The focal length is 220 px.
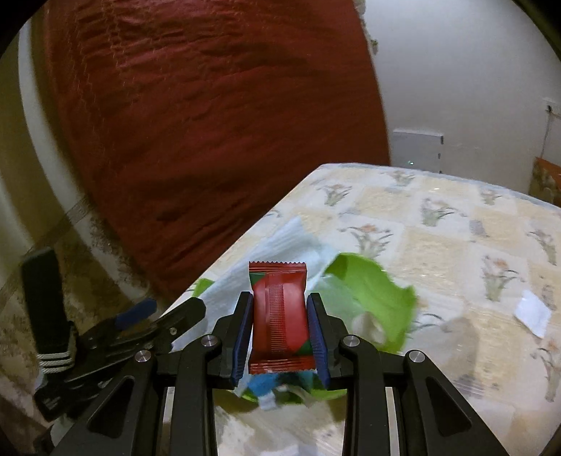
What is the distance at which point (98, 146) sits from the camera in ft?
1.11

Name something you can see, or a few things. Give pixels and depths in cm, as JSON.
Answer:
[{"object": "red packet", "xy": [280, 313], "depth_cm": 11.0}, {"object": "green bowl", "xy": [372, 292], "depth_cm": 21.0}]

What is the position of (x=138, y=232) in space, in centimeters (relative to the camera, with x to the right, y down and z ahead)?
(-33.8, 0.7, 45.6)

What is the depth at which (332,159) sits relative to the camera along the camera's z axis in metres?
0.94

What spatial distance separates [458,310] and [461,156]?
160.8 centimetres

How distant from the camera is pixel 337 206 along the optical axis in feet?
1.27

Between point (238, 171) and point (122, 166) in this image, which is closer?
point (122, 166)

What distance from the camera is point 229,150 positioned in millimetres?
571

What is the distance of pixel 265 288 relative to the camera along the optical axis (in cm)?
12.1

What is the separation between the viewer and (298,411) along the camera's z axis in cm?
15.2

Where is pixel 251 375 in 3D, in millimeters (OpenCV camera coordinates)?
(-23, 113, 143)

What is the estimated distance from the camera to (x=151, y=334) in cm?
11.1

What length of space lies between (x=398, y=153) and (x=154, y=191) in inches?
67.32

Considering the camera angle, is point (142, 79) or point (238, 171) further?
point (238, 171)

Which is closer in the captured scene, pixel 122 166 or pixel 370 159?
pixel 122 166

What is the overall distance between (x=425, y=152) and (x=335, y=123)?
950mm

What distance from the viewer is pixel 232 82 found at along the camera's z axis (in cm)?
53.1

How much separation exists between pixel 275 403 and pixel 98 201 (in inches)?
21.17
